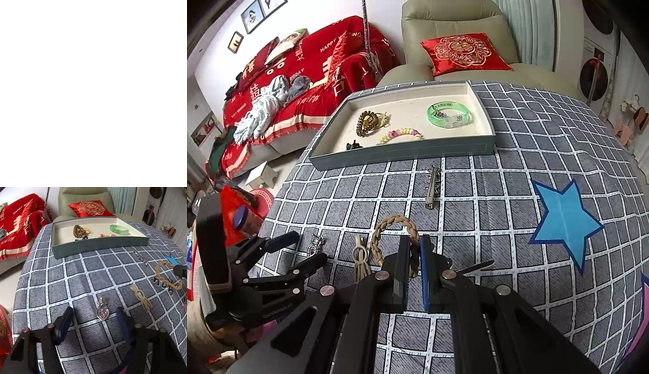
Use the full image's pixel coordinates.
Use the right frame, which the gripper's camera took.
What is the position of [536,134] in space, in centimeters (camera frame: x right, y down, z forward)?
(21.6, -11.0, 24.2)

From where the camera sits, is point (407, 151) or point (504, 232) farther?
point (407, 151)

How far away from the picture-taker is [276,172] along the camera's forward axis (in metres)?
1.264

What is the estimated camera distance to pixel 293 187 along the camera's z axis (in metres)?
0.277

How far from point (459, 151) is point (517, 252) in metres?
0.149

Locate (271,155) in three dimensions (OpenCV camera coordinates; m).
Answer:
(-1.234, -0.364, 1.152)

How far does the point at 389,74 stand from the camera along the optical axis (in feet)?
2.291

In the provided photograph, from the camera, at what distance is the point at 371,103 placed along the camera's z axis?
14.91 inches

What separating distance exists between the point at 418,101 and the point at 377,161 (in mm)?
190

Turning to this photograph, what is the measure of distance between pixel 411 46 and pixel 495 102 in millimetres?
974

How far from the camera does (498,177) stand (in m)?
0.210

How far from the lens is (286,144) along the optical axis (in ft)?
3.531

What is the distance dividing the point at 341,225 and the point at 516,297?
8.17 inches

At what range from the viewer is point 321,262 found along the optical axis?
175 millimetres

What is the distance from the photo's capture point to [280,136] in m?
0.987

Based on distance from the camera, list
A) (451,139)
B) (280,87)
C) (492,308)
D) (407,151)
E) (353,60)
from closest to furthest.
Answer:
1. (492,308)
2. (451,139)
3. (407,151)
4. (353,60)
5. (280,87)

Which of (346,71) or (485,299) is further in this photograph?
(346,71)

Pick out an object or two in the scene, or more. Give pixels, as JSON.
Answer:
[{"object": "pastel bead bracelet", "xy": [399, 132]}, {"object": "pale green armchair", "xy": [446, 35]}, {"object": "translucent green bangle", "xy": [446, 115]}, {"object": "tan braided rope bracelet", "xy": [395, 227]}]
